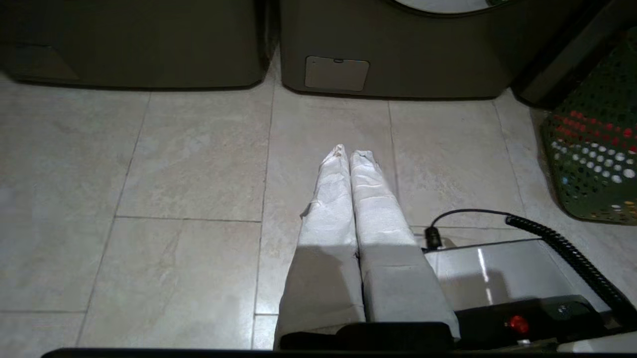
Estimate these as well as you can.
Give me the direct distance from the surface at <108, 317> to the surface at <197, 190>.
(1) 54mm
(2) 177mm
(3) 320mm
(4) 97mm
3
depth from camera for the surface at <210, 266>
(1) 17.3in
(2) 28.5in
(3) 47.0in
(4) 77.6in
2
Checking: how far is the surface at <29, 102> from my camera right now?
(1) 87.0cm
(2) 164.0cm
1
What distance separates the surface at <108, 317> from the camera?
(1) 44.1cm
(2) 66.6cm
2
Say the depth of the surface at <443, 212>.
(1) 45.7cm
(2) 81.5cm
2
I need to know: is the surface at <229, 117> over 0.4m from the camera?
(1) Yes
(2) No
1
